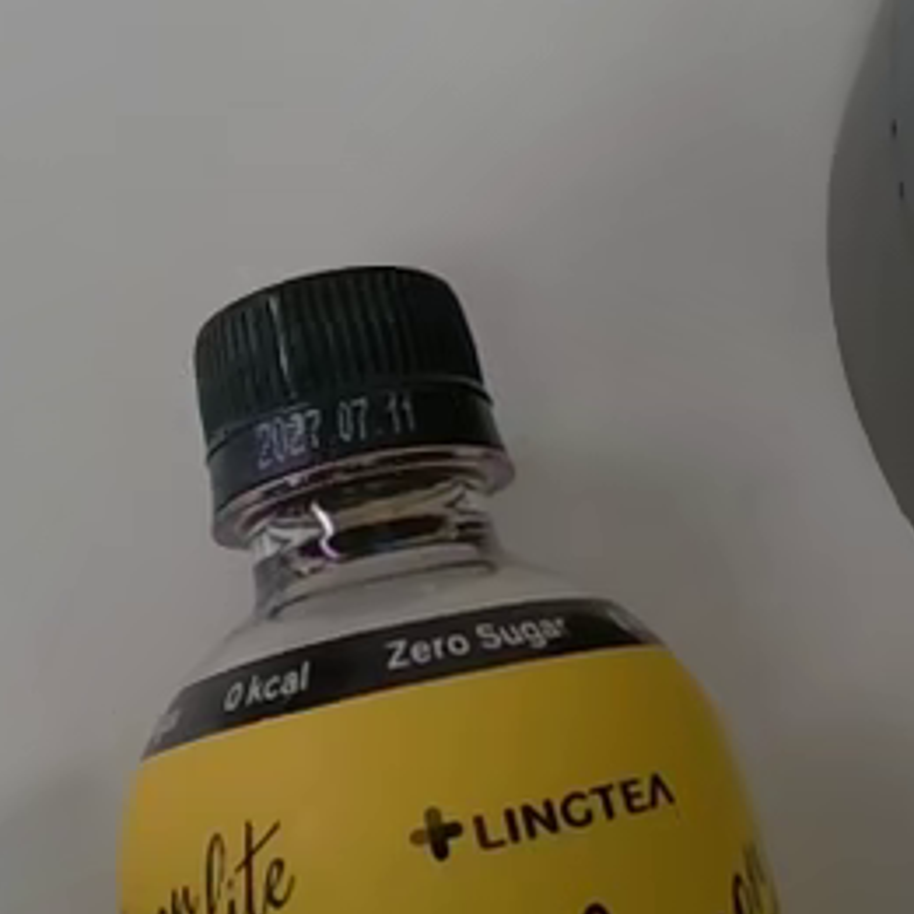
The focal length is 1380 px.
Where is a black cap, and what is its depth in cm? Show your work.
Location: (316, 369)
Opposite edges: (206, 419), (476, 344)
Apparent size = sqrt((476 - 206)^2 + (419 - 344)^2) = 280 px
Actual size: about 2.9 cm
Distance from the camera = focal length * actual size / apparent size = 1380 * 2.9 / 280 = 14.3 cm
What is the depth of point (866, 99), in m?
0.179
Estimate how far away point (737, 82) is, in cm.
19.9
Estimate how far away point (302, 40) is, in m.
0.195
